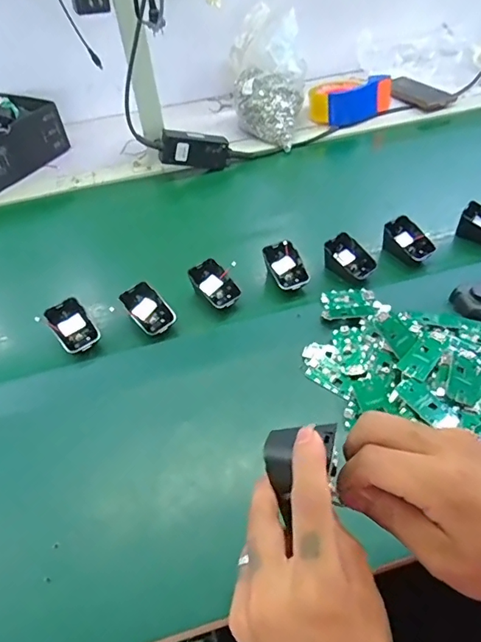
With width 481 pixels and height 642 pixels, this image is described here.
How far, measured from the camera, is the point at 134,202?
2.853 feet

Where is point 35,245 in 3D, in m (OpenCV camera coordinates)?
(-0.399, -0.147, 0.914)

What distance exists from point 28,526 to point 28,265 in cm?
60.1

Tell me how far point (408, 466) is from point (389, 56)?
3.544 feet

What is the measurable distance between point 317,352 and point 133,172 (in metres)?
0.520

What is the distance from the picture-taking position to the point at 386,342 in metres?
0.521

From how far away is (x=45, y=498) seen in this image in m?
0.473

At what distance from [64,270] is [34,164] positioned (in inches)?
8.13

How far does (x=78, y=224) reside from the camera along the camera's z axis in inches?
35.28

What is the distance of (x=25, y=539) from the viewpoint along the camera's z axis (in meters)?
0.450

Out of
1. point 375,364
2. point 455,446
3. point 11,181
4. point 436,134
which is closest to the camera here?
point 455,446

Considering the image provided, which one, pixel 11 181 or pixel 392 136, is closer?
pixel 11 181

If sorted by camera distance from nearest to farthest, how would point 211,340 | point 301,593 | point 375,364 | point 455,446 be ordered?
1. point 301,593
2. point 455,446
3. point 375,364
4. point 211,340

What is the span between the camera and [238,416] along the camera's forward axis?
19.45 inches

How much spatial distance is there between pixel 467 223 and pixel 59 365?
56.6cm

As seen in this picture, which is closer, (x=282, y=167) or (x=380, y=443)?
(x=380, y=443)

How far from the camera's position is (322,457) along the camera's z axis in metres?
0.246

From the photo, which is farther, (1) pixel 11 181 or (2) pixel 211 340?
(1) pixel 11 181

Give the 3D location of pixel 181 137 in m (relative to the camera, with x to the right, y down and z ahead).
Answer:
(-0.098, -0.302, 0.777)

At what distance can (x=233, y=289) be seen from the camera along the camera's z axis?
0.596m

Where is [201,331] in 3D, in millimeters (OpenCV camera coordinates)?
(-49, 13, 587)

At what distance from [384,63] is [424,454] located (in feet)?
3.458

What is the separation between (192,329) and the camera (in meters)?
0.597
